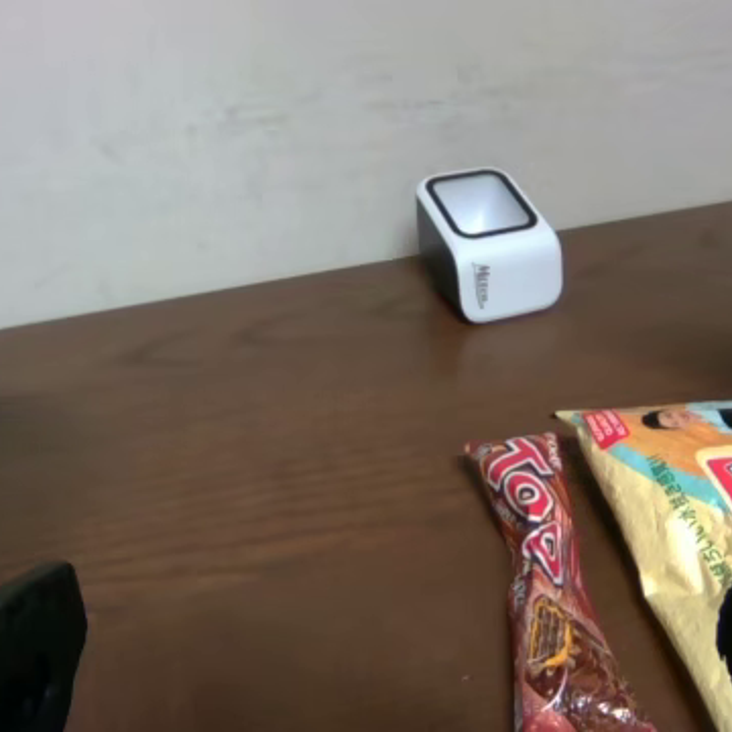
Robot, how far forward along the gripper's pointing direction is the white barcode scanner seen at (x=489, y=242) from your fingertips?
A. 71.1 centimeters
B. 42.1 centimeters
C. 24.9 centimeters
B. 42.1 centimeters

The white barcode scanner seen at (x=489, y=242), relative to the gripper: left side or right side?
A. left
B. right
B. right

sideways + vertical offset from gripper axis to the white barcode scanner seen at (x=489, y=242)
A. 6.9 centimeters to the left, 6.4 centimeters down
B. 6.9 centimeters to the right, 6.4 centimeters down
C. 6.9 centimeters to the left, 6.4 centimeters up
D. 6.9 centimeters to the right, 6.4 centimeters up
B. 6.9 centimeters to the right, 6.4 centimeters down

